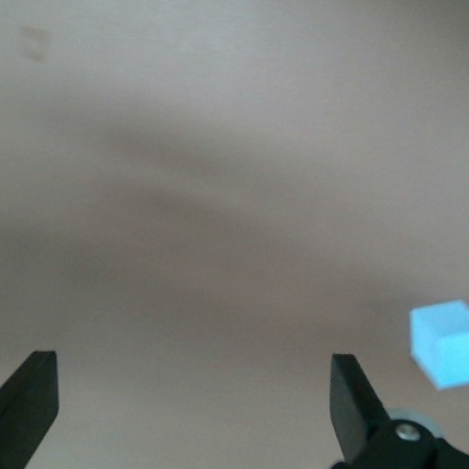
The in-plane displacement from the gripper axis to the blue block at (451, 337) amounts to 248 millimeters right and 125 millimeters down.
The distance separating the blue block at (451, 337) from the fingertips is 418 millimeters.
